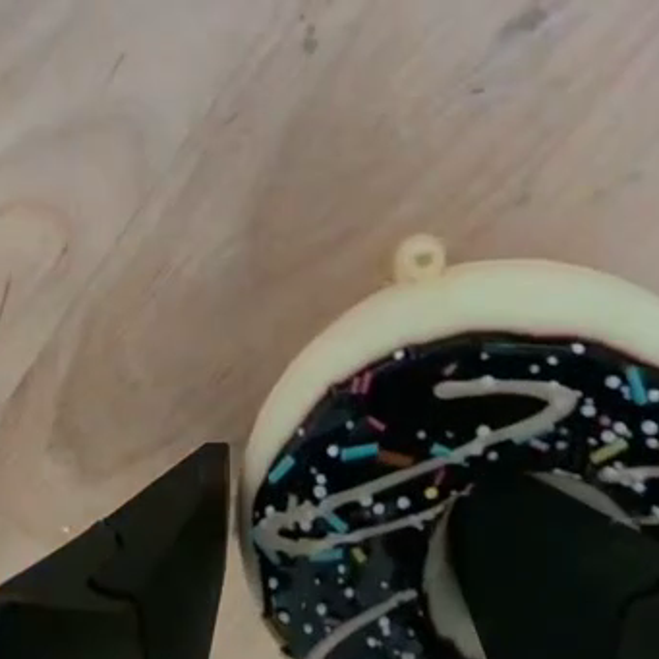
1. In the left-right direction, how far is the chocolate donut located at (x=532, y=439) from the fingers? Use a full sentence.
Centering the tool tip on the chocolate donut located at (x=532, y=439) calls for a sideways translation of 0.024 meters to the right.
